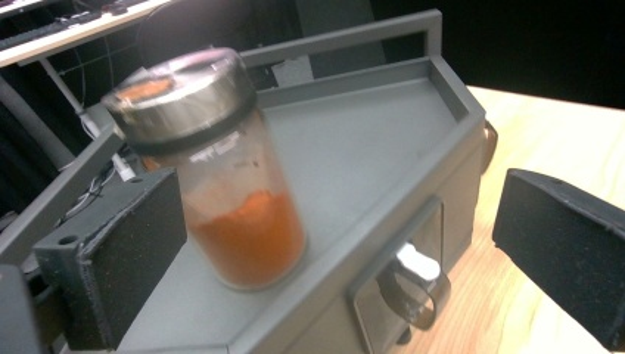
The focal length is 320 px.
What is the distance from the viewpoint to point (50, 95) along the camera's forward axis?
1959 mm

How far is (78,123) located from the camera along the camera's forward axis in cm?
211.9

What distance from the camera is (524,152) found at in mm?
328

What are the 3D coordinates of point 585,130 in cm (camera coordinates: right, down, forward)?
(28.6, -4.9, 33.2)

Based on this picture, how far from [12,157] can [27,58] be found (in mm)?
766

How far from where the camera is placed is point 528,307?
22.5 cm

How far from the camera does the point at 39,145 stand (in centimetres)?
201.9

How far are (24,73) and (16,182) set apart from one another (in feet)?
2.162

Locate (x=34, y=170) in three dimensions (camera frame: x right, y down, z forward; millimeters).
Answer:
(-1762, -44, 2010)

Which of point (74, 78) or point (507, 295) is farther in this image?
point (74, 78)

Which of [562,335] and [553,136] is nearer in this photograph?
[562,335]

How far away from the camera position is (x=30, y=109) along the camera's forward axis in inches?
75.67

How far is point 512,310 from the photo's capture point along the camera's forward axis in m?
0.227

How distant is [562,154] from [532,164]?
3.2cm

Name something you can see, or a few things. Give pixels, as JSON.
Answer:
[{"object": "orange jar", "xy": [236, 185]}, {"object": "metal latch", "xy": [409, 283]}, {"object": "tray", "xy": [383, 133]}]

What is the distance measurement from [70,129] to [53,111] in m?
0.140

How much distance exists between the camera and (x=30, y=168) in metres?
1.980
